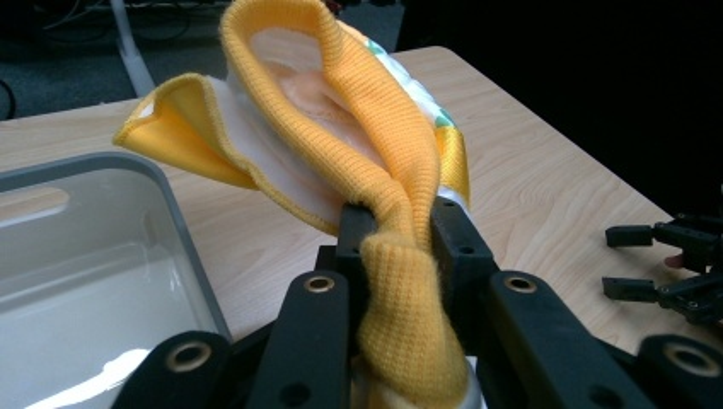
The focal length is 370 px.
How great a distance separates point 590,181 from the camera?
0.474 meters

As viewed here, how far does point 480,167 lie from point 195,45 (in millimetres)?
1585

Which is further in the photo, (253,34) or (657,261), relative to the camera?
(657,261)

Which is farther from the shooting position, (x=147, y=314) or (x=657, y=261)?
(x=657, y=261)

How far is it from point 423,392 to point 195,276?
6.45 inches

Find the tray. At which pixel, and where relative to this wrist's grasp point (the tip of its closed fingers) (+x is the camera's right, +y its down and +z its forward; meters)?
(162, 205), offset (-0.140, -0.007, 0.127)

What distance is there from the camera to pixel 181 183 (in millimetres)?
338

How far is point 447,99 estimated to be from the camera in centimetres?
52.5

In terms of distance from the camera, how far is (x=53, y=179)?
22.1cm

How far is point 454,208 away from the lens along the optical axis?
9.7 cm

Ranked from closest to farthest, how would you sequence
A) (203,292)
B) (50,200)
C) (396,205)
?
(396,205) < (203,292) < (50,200)

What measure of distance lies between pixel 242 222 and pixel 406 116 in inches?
9.85

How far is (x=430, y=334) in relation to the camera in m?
0.071

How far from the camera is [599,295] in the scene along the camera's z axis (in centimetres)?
35.6

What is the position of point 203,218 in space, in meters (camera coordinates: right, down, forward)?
(-0.137, 0.012, 0.319)

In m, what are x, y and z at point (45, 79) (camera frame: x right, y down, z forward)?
(-1.101, -0.438, 1.277)

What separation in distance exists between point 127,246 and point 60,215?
2.00 inches

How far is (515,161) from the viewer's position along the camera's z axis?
46.6 centimetres
